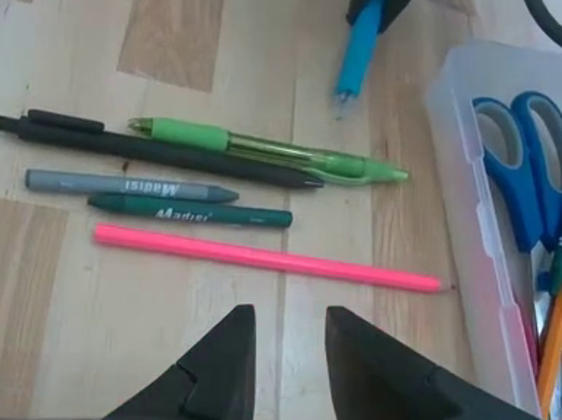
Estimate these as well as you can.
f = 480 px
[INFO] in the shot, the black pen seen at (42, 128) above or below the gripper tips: above
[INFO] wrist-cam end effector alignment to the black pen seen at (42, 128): left 96 millimetres; up 32 millimetres
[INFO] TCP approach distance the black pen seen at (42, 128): 107 millimetres
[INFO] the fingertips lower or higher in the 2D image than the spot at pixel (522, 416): higher
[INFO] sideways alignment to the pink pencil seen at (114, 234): left 64 millimetres
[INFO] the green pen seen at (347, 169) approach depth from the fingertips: 138 millimetres
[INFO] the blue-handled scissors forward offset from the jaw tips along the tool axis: 154 millimetres
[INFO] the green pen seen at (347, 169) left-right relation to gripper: right
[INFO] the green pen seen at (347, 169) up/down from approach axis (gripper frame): up 8 millimetres
